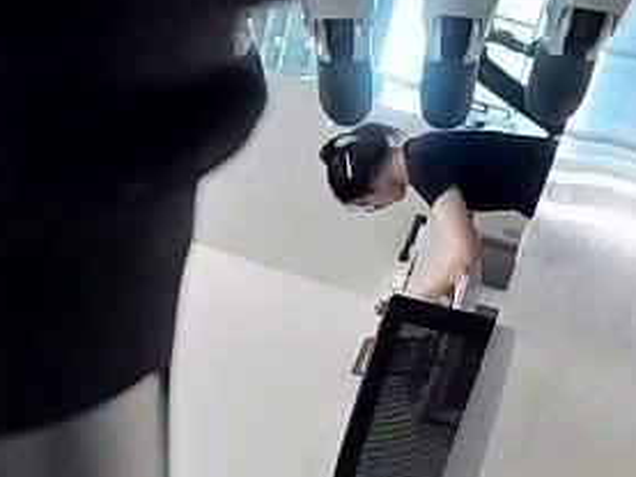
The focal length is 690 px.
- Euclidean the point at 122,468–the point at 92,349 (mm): 15
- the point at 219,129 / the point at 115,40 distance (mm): 12
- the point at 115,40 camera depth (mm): 52
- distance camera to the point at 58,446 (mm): 65
